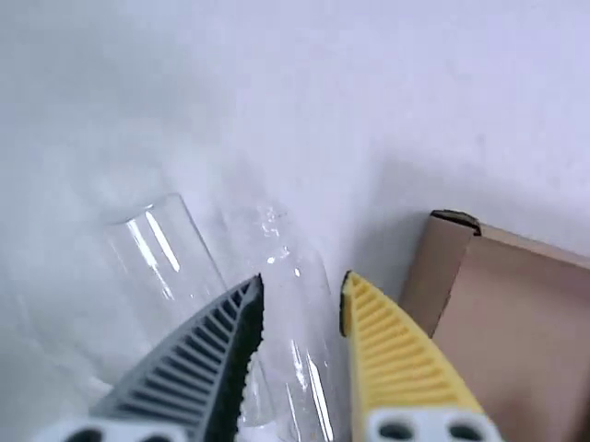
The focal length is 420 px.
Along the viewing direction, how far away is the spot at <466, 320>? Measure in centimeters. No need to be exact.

23

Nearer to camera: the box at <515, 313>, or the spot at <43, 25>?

spot at <43, 25>

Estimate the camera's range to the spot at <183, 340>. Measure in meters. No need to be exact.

0.10

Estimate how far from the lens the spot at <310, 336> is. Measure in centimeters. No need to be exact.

22

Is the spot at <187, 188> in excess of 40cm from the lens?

No

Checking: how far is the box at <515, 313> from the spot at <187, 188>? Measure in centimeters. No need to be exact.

19

